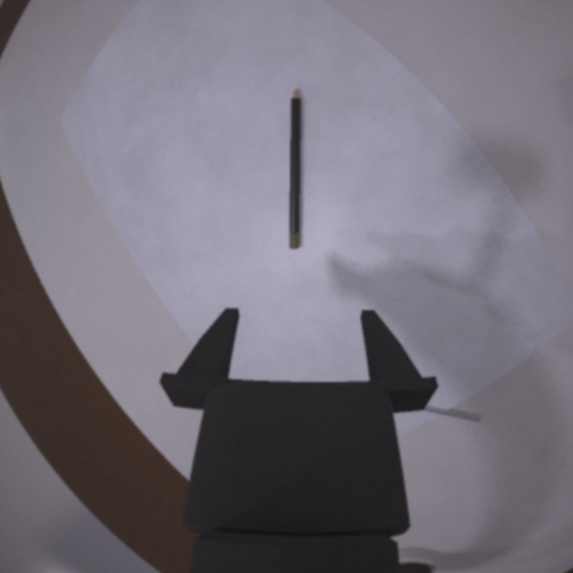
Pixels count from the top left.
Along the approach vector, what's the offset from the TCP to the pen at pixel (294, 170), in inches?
That'd be 4.8 in.
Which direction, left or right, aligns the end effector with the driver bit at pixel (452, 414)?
Right!
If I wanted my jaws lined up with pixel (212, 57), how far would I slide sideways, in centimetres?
My estimate is 8.6 cm left.
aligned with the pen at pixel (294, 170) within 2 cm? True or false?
false
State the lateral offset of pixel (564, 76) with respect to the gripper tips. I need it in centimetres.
22.4 cm right, approximately.
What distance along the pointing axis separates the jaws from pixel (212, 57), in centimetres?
20.0 cm in the pointing direction.
